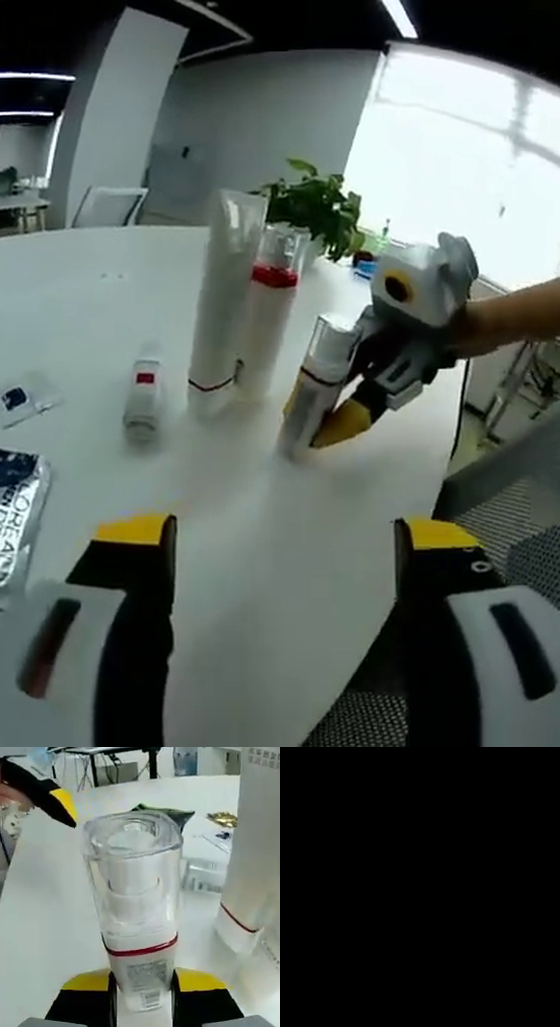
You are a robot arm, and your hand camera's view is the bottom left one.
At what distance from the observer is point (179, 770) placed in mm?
3604

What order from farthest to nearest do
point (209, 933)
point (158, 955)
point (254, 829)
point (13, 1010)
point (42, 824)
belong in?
point (42, 824) → point (209, 933) → point (13, 1010) → point (254, 829) → point (158, 955)

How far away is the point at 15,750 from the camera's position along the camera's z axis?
18.1 cm

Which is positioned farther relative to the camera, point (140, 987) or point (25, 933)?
point (25, 933)

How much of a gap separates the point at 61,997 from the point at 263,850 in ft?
0.402

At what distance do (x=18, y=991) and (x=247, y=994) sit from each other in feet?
0.576

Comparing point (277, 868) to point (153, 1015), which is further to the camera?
point (153, 1015)

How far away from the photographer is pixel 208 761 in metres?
3.107

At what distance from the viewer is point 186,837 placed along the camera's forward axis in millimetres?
312

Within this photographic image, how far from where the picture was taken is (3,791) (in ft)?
0.660

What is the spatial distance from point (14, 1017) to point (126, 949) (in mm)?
129

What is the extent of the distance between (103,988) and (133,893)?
0.051 m

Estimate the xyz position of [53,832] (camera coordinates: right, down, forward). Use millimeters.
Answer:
(-161, -99, 365)

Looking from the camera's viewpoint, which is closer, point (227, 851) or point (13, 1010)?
point (13, 1010)

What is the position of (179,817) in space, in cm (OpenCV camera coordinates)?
(7.0, -12.5, 37.0)

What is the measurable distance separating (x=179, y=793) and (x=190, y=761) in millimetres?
3768

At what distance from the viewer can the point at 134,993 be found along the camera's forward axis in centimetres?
9.4

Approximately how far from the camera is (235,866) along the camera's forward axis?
128 millimetres

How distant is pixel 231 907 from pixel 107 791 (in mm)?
530

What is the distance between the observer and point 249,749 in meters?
0.087

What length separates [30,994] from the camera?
0.138m

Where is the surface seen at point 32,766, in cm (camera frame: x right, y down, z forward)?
(-12.8, -13.9, 20.0)

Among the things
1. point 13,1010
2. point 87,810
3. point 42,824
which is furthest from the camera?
point 87,810
